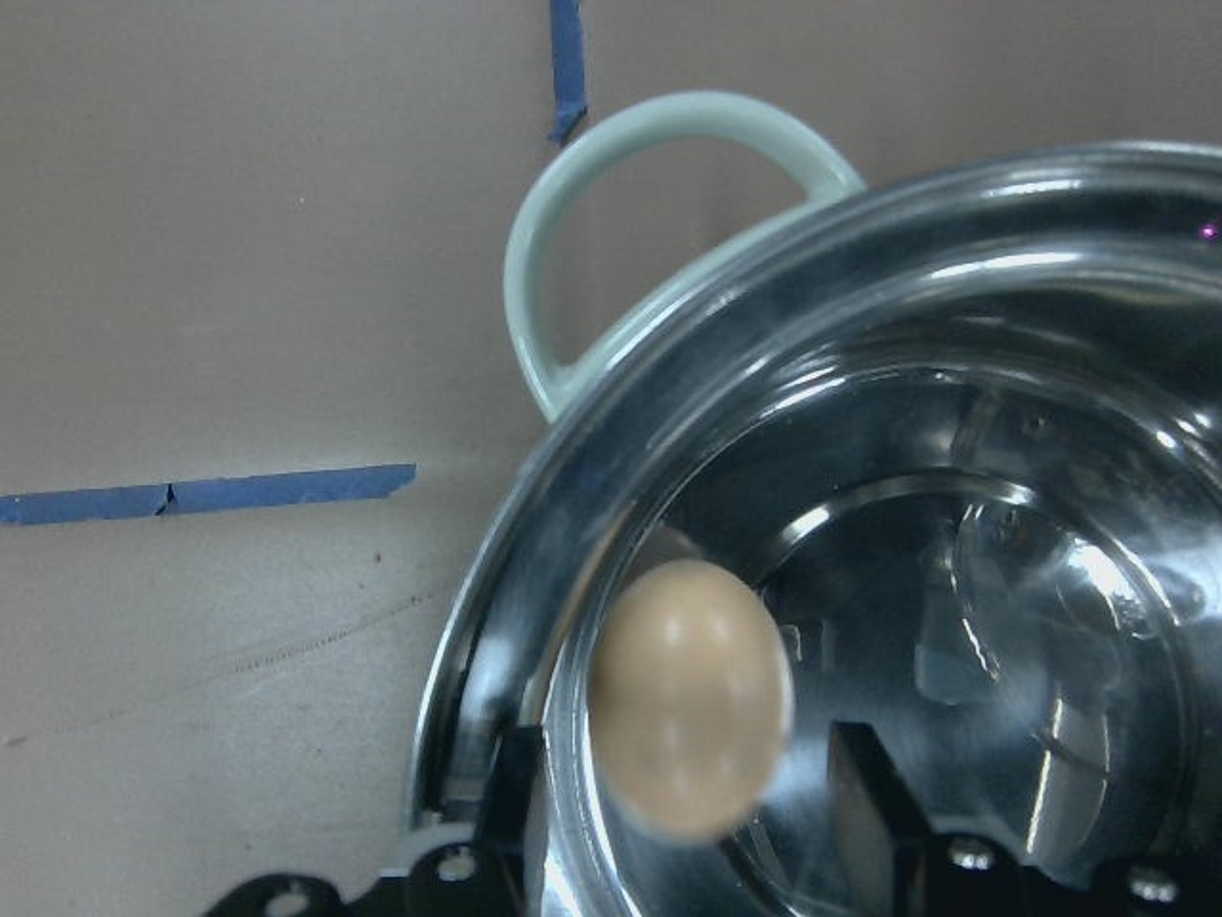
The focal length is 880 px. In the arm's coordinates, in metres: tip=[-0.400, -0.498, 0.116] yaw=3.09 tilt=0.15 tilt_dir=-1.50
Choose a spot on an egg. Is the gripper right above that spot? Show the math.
Egg: pixel (690, 686)
Spot straight below the gripper: (675, 728)
Gap right in the picture ≈ 0.003 m
Gap up in the picture ≈ 0.009 m
Picture right, in the arm's axes = (cos(yaw), sin(yaw)) = (cos(3.09), sin(3.09)) = (-0.999, 0.052)
Picture up, in the arm's axes = (-sin(yaw), cos(yaw)) = (-0.052, -0.999)
Move = gap right · picture right + gap up · picture up = 0.003 · (-0.999, 0.052) + 0.009 · (-0.052, -0.999) = (-0.003, -0.009) m
Target = tip + move = (-0.400, -0.498) + (-0.003, -0.009) = (-0.403, -0.507) m
Distance to move = √((-0.003)² + (-0.009)²) = 0.009 m
Lined up (within 0.02 m)? 0.009 < 0.02, so yes
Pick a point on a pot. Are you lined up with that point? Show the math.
Pot: pixel (923, 405)
Spot straight below the gripper: (675, 728)
Gap right in the picture ≈ 0.064 m
Gap up in the picture ≈ 0.073 m
Picture right, in the arm's axes = (cos(yaw), sin(yaw)) = (cos(3.09), sin(3.09)) = (-0.999, 0.052)
Picture up, in the arm's axes = (-sin(yaw), cos(yaw)) = (-0.052, -0.999)
Move = gap right · picture right + gap up · picture up = 0.064 · (-0.999, 0.052) + 0.073 · (-0.052, -0.999) = (-0.068, -0.070) m
Target = tip + move = (-0.400, -0.498) + (-0.068, -0.070) = (-0.468, -0.568) m
Distance to move = √((-0.068)² + (-0.070)²) = 0.098 m
Lined up (within 0.02 m)? 0.098 ≥ 0.02, so no
